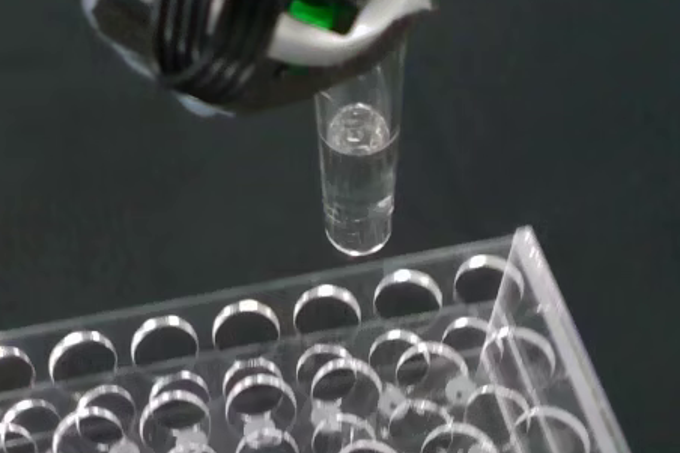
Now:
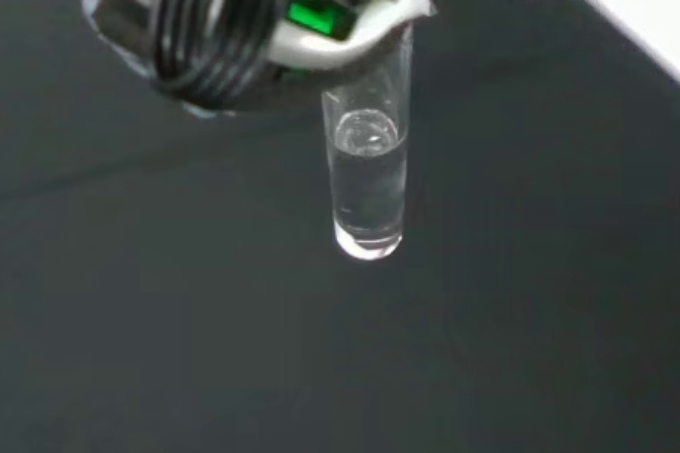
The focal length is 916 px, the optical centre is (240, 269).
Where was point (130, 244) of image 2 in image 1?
[621, 48]
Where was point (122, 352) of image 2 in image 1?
[625, 174]
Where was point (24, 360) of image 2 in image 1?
[501, 171]
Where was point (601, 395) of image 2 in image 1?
out of view
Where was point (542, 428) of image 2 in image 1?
out of view
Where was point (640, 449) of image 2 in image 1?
out of view
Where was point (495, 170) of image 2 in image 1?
out of view
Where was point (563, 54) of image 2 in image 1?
out of view
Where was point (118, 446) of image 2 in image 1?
[633, 283]
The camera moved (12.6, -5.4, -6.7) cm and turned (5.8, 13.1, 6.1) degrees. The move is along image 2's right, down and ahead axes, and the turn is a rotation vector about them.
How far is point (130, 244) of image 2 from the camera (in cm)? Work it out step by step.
Match in image 1: (621, 48)
Lens distortion: small
With the camera's turn undone = (621, 48) rotated by (-5.8, -13.1, -6.1) degrees = (370, 129)
Disparity in x = 370 - 130 = 240 px
Pixels from centre = 370 - 240 = 130 px
Depth = (focal length · move right - pixels from centre · move ahead) / disparity = (916 · 12.6 - 130 · (-6.7)) / 240 = (11541.6 - (-871)) / 240 = 12412.6 / 240 = 51.7 cm
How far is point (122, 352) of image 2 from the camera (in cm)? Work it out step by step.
Match in image 1: (625, 174)
Lens distortion: small
With the camera's turn undone = (625, 174) rotated by (-5.8, -13.1, -6.1) degrees = (389, 244)
Disparity in x = 389 - 122 = 267 px
Pixels from centre = 389 - 240 = 149 px
Depth = (focal length · move right - pixels from centre · move ahead) / disparity = (916 · 12.6 - 149 · (-6.7)) / 267 = (11541.6 - (-998.3)) / 267 = 12539.9 / 267 = 47.0 cm
